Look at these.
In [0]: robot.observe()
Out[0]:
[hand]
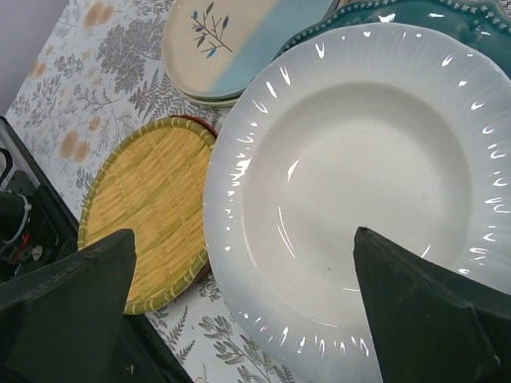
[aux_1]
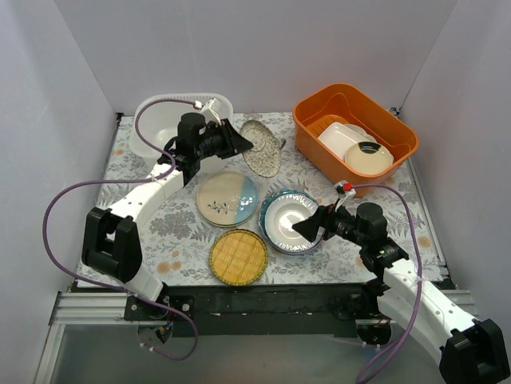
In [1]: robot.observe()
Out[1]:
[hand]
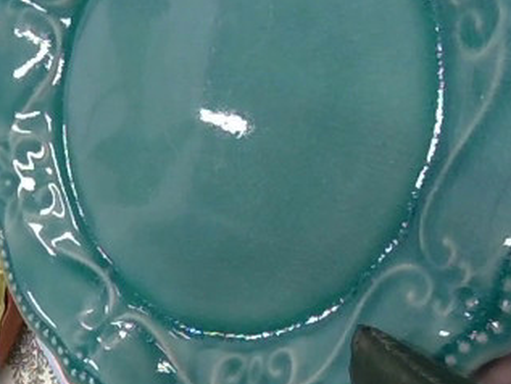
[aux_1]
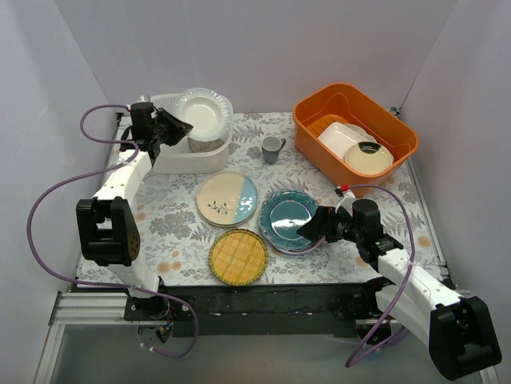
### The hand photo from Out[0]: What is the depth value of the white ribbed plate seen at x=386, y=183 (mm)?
209

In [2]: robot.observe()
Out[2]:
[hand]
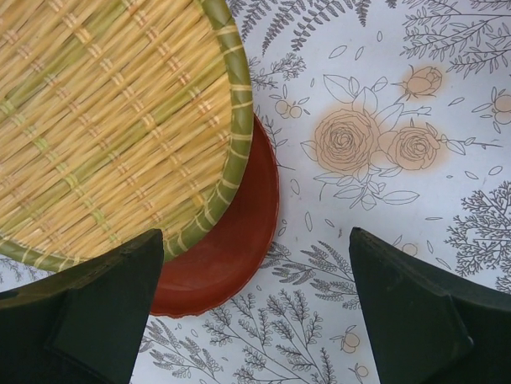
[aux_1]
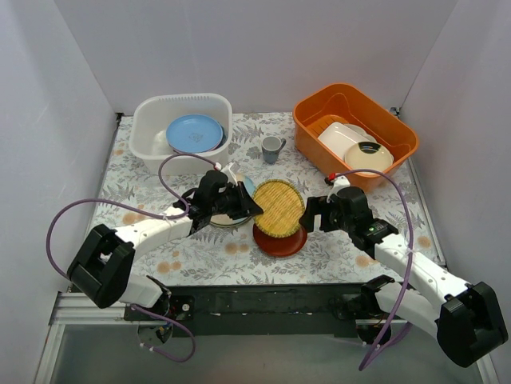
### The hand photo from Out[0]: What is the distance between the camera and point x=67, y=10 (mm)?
650

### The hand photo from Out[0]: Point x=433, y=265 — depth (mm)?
104

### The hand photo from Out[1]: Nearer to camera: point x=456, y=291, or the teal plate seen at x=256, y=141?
point x=456, y=291

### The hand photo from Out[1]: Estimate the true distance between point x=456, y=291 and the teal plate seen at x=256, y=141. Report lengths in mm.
69

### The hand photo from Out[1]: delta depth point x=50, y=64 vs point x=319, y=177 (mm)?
51

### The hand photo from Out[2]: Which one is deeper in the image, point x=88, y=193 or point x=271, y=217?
point x=271, y=217

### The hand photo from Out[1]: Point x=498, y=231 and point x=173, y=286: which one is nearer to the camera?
point x=498, y=231

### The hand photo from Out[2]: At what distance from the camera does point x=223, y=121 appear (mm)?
150

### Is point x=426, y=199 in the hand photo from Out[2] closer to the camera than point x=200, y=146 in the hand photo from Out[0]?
Yes.

